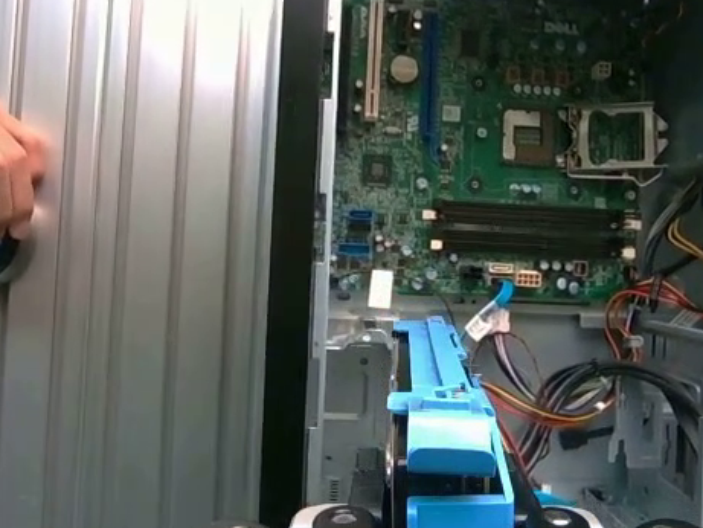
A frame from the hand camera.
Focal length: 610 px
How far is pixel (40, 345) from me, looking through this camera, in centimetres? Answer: The depth is 45.3 cm.
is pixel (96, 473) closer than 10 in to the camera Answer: no
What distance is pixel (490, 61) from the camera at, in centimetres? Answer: 43.1 cm, roughly.
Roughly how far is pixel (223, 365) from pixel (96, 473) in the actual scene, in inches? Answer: Approximately 4.6 in.
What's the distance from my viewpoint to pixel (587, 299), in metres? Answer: 0.439 m.
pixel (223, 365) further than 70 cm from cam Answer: no
